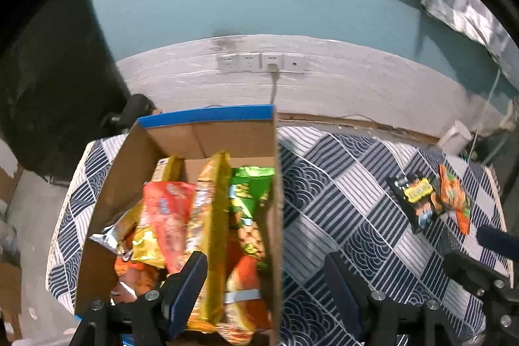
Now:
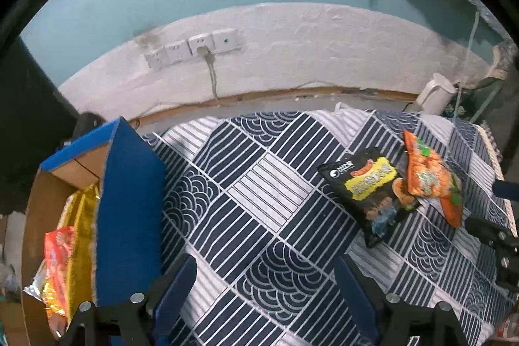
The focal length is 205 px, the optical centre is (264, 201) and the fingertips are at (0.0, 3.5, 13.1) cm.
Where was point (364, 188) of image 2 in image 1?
[414, 195]
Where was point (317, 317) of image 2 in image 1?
[387, 276]
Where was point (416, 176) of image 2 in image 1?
[445, 191]
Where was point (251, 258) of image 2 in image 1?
[351, 230]
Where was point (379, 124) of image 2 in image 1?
[420, 157]
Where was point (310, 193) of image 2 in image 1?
[382, 194]
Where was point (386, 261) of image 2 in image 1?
[423, 247]
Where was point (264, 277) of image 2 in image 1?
[358, 243]
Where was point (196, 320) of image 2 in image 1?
[307, 276]
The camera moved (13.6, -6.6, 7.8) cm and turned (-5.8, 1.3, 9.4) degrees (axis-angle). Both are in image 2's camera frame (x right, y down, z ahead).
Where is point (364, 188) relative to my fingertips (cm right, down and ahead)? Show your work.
Same point in image 1: (414, 195)
Lens distortion: too large to triangulate
Depth by eye ≈ 20.9 cm
Right of the camera ≈ 11.1 cm
Down from the camera ≈ -1.3 cm
Offset = (right, down, depth) − fingertips = (11.1, -1.3, 20.9) − (0.0, 3.5, 13.1) = (11.1, -4.8, 7.8) cm
Would closing now pinch that exact spot? no
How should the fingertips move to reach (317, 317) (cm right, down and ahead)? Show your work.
Same point in image 1: (387, 276)
Lens distortion: large, but it mostly cancels out here
With the camera's turn undone = (387, 276) rotated by (5.8, -1.3, -9.4) degrees = (386, 233)
Shift in y = 233 − 317 = -84 px
Pixels from centre = 233 − 201 = 32 px
Depth = (focal length × move down − pixels from centre × move ahead) ÷ shift = (205 × (-6.6) − 32 × 7.8) ÷ (-84) = (-1353 − 249.6) ÷ (-84) = -1602.6 ÷ (-84) = 19.1 cm
Right of the camera ≈ 5.7 cm
Down from the camera ≈ 12.6 cm
Offset = (right, down, depth) − fingertips = (5.7, 12.6, 19.1) − (0.0, 3.5, 13.1) = (5.7, 9.1, 6.0) cm
Would closing now pinch that exact spot? no
